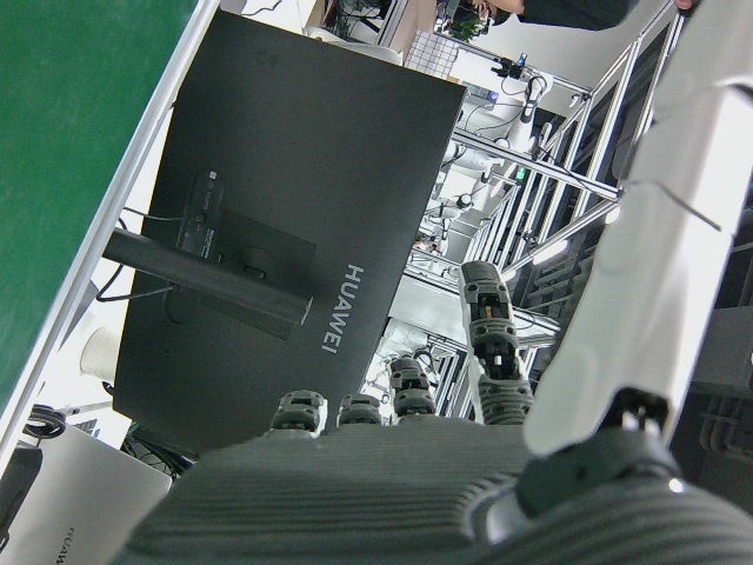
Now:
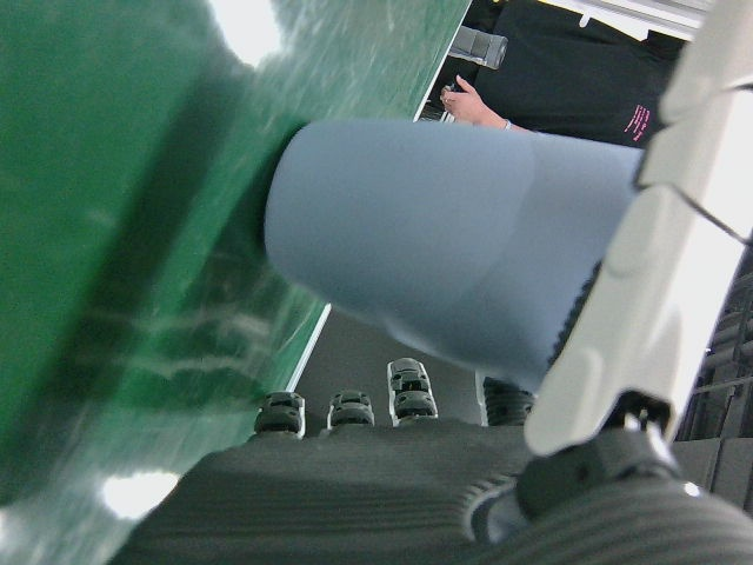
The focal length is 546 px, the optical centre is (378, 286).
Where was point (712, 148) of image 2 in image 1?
moved
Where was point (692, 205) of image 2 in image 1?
moved
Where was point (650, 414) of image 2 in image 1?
on the gripper
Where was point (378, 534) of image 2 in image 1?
on the gripper
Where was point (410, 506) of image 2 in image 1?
on the gripper
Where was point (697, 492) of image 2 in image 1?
on the gripper
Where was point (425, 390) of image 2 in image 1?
on the gripper
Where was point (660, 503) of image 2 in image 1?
on the gripper
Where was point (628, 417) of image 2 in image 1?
on the gripper
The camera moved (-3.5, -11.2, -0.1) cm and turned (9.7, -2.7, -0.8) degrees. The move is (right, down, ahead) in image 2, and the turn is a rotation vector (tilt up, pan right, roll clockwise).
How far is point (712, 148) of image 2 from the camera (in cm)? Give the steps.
Same point in image 1: it moved, so can't triangulate
Estimated depth ≈ 7.2 cm
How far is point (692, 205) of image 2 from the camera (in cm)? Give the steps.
Same point in image 1: it moved, so can't triangulate
Estimated depth ≈ 7.3 cm
